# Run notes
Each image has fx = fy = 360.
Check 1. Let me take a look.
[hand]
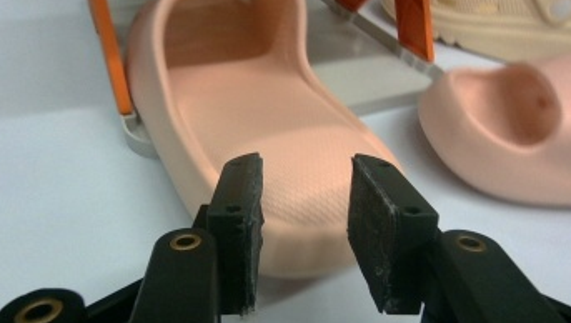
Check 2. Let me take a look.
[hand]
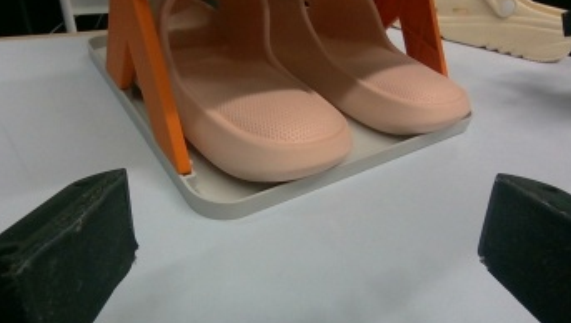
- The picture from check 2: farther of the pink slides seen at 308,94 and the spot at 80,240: The pink slides seen at 308,94
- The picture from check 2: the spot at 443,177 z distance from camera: 0.237 metres
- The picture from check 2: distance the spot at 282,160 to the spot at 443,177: 0.118 metres
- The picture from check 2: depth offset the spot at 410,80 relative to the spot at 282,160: 0.082 metres
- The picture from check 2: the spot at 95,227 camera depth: 0.071 metres
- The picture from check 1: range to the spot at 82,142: 0.202 metres
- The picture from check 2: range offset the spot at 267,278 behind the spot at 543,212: 0.081 metres
